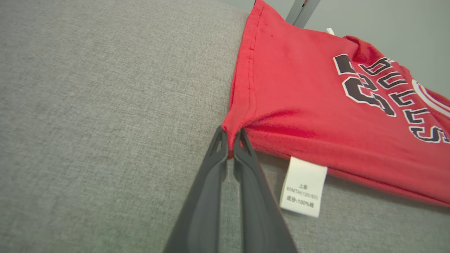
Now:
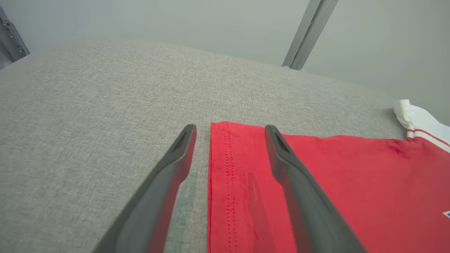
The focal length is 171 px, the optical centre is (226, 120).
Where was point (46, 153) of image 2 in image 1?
[74, 31]
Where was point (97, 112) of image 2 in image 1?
[116, 13]
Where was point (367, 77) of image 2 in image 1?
hidden
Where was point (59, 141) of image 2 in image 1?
[85, 26]
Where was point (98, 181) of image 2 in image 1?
[122, 52]
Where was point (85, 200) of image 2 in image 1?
[112, 61]
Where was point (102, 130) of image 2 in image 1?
[122, 25]
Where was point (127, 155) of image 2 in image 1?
[145, 42]
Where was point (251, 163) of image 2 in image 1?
[247, 64]
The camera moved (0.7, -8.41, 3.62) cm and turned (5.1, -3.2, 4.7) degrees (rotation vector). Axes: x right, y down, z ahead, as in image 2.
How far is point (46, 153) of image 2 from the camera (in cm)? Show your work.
Same point in image 1: (74, 31)
Lens distortion: too large to triangulate
Depth by eye ≈ 13.0 cm
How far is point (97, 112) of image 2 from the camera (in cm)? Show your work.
Same point in image 1: (116, 13)
Lens distortion: small
Without the rotation = (116, 13) rotated by (-5.1, 3.2, -4.7) degrees = (127, 44)
Parallax in y = 44 - 112 = -68 px
Pixels from centre = 44 - 120 = -76 px
Depth = (focal length × move down - pixels from centre × move ahead) / parallax = (171 × (-8.41) - (-76) × 3.62) / (-68) = (-1438.11 - (-275.12)) / (-68) = -1162.99 / (-68) = 17.1 cm
